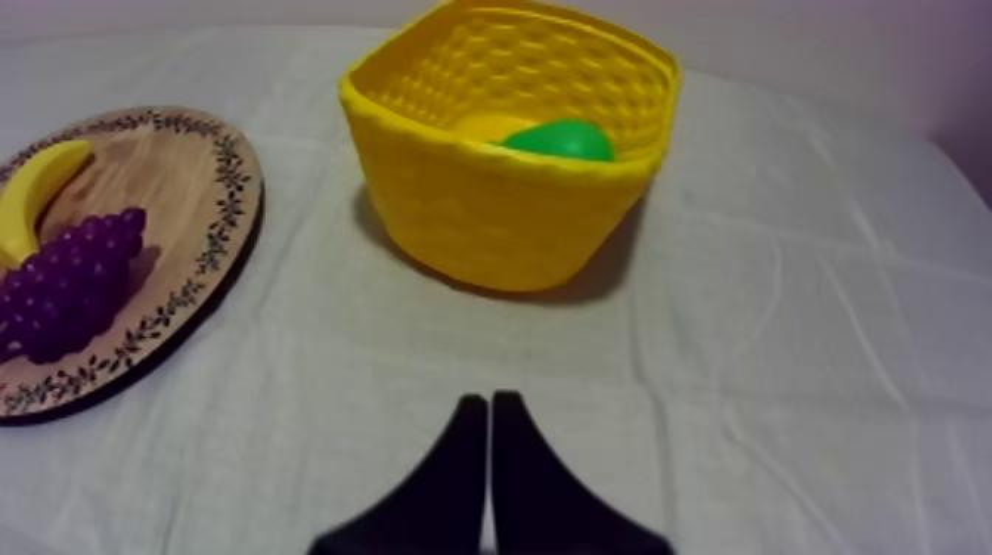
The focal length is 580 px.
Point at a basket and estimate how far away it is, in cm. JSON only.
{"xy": [501, 67], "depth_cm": 44.5}
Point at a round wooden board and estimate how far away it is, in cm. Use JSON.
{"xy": [173, 166], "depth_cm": 37.8}
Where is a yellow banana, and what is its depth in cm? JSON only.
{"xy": [43, 176], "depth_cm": 32.5}
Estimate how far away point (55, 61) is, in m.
0.499
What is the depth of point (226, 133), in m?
0.399
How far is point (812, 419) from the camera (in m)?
0.313
